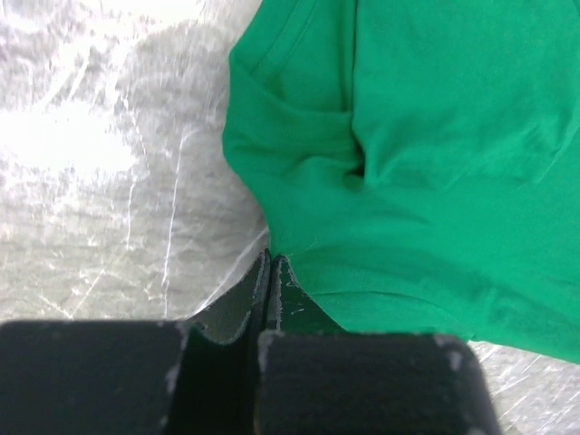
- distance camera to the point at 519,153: 23 cm
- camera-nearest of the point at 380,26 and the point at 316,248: the point at 380,26
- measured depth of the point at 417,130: 21 cm
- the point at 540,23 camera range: 21 cm
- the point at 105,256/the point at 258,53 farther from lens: the point at 105,256
